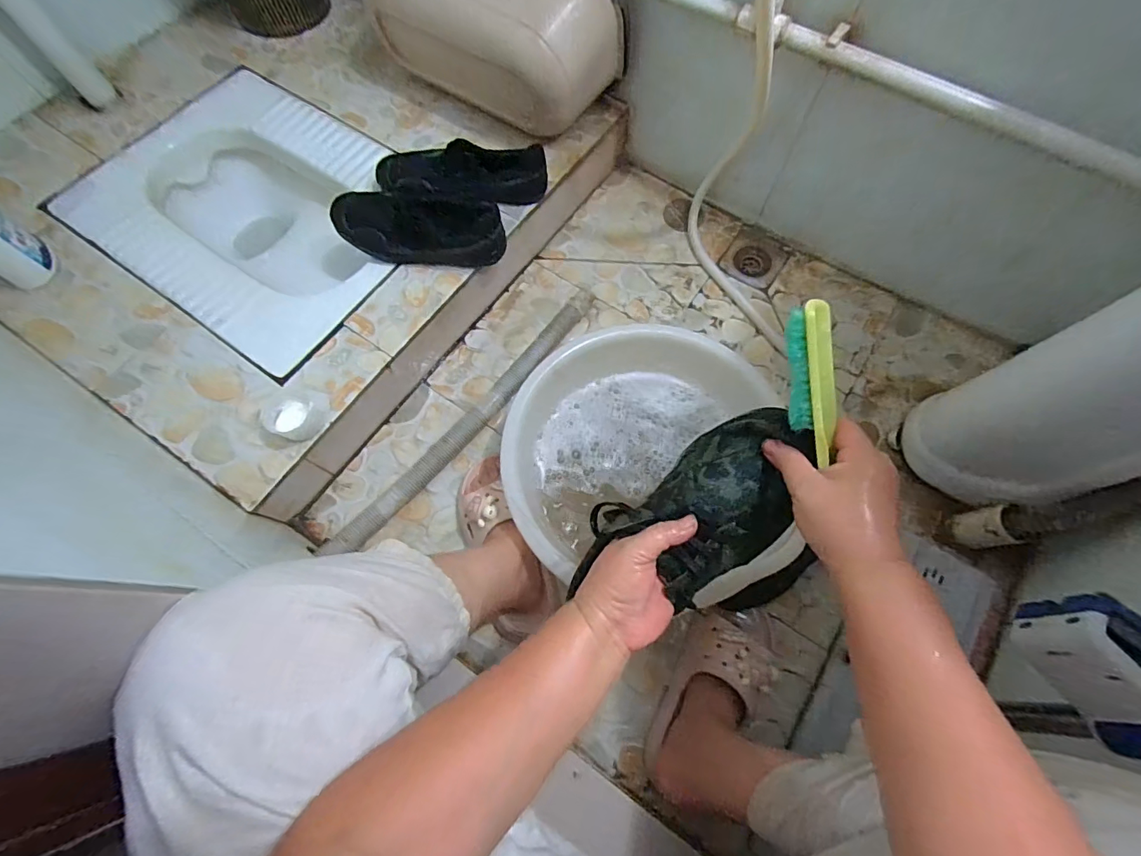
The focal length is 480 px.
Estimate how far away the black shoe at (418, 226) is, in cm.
71.5
